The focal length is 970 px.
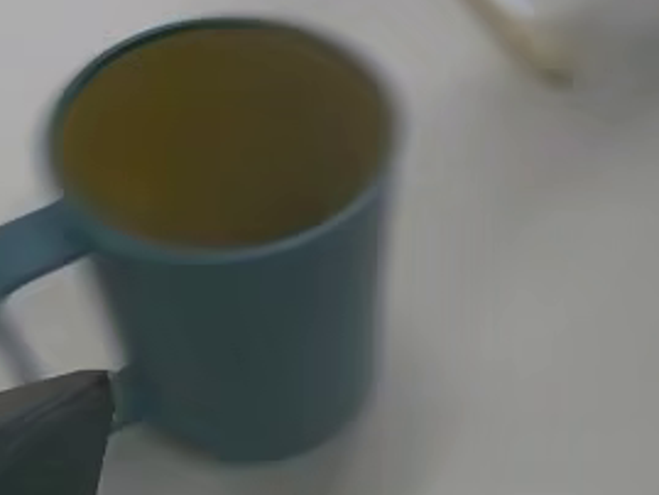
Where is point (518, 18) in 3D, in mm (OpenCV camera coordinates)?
(78, -94, 407)

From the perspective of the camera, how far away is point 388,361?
29.5 centimetres

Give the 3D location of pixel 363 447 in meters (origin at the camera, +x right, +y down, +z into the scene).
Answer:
(0.010, 0.058, 0.277)

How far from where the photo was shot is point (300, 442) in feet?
0.879

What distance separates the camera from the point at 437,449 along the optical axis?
27.5 centimetres

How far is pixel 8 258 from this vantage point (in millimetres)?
228

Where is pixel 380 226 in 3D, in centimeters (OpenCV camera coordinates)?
(1.3, -0.5, 23.4)

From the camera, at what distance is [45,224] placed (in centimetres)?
22.9

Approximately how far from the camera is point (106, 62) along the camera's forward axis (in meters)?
0.235

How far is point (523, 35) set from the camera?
0.401 metres

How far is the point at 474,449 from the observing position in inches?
10.82

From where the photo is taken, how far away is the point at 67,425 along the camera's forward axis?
0.285 feet
